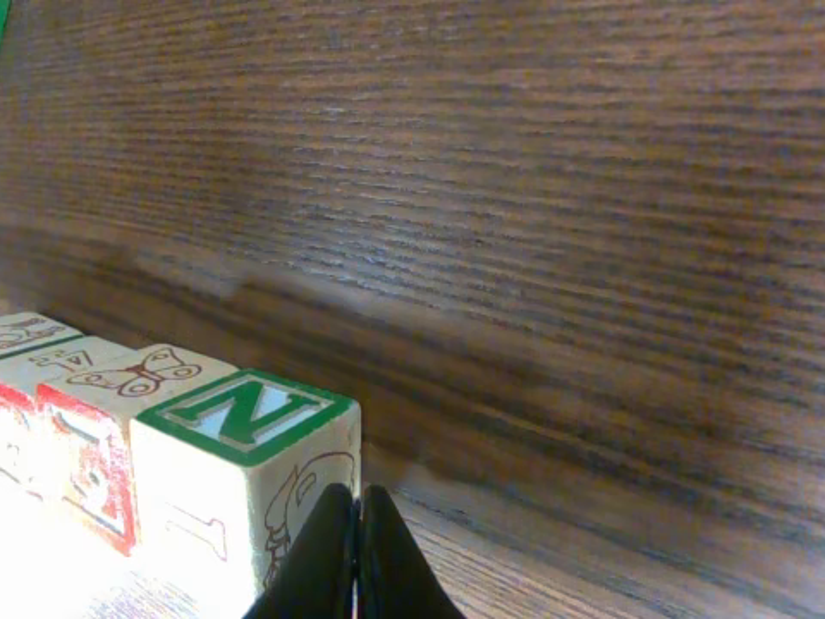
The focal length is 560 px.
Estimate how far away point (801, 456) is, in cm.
6.8
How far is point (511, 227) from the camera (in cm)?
8.3
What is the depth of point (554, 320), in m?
0.082
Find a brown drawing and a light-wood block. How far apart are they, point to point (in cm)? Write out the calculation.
Brown drawing: at (138, 380), depth ~ 11.5 cm
Light-wood block: at (91, 401), depth ~ 10.5 cm
Difference across the image ~ 0.6 cm
Depth difference = 11.5 - 10.5 = 1.0 cm
Total distance = sqrt(difference across the image**2 + depth difference**2) = sqrt(0.6**2 + 1.0**2) = 1.2 cm
